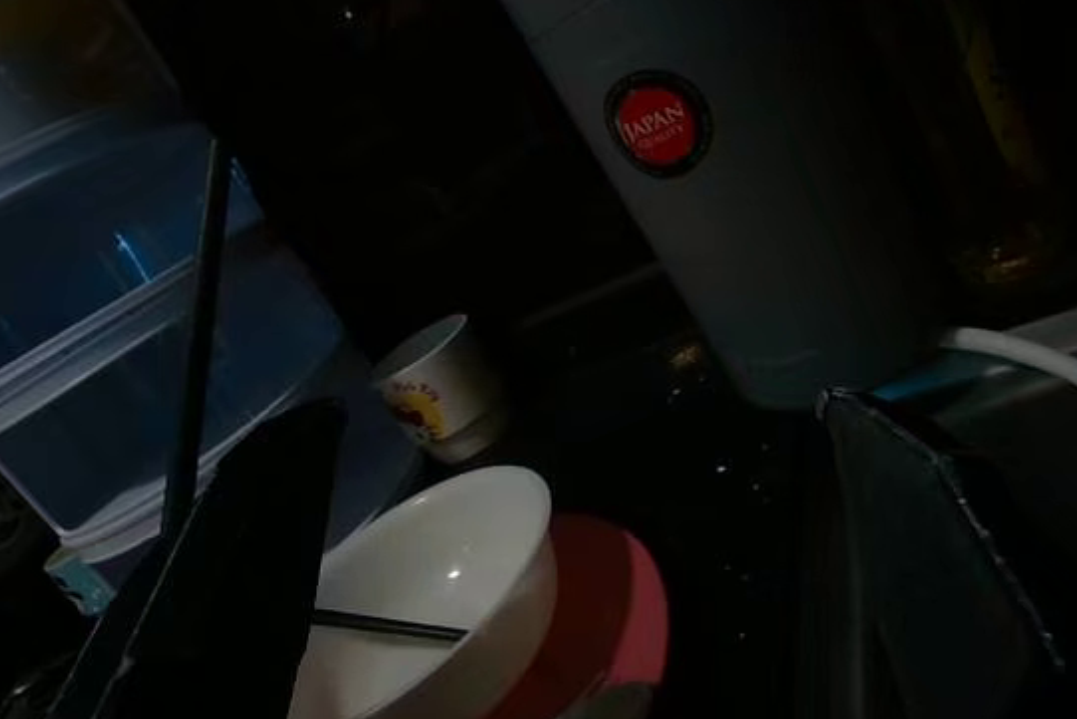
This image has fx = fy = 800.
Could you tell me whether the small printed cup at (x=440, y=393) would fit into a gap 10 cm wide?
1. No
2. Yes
2

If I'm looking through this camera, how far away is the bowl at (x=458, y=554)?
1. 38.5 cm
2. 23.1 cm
1

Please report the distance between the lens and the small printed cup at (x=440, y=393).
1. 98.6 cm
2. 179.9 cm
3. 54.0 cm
3

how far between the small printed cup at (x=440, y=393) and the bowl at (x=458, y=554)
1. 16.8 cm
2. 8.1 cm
1

